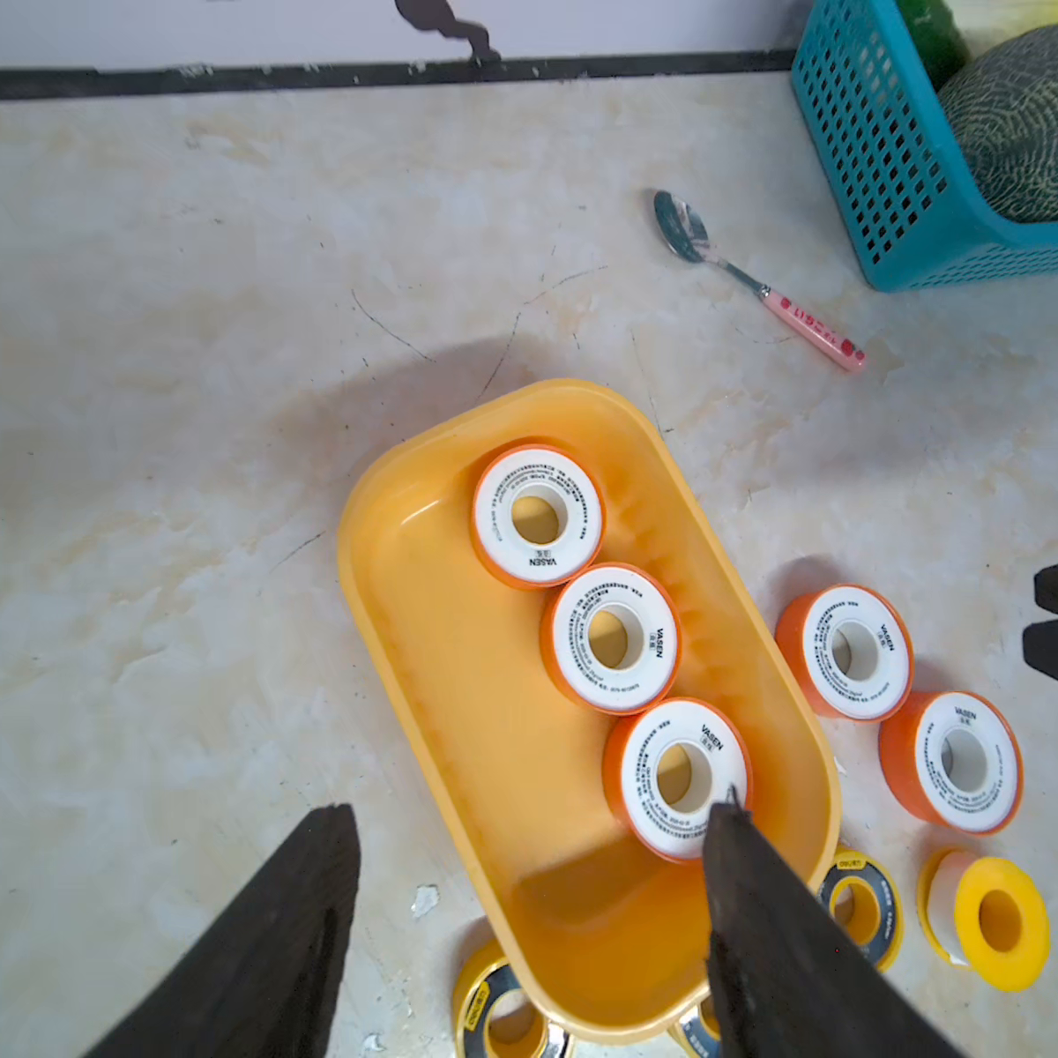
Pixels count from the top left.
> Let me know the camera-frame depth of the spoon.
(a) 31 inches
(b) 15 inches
b
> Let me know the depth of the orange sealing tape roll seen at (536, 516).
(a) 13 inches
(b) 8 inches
a
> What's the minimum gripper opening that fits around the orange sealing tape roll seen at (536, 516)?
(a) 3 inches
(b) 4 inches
a
